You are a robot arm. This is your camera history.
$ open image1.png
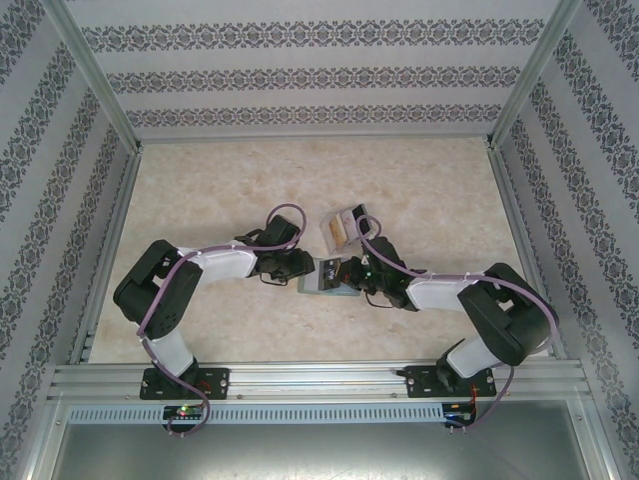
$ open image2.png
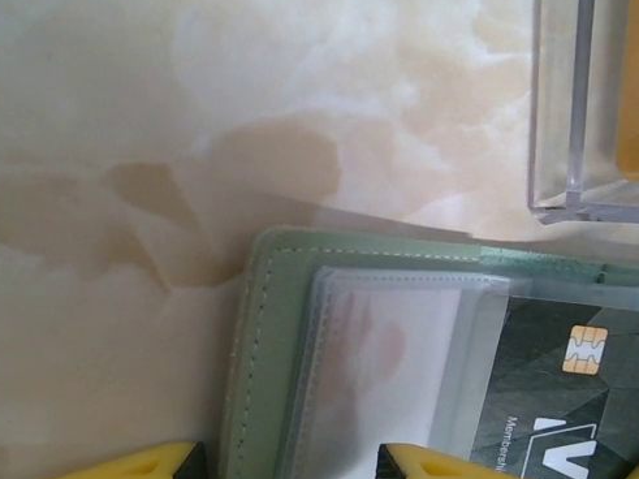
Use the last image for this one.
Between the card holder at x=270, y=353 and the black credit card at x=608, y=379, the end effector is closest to the card holder.
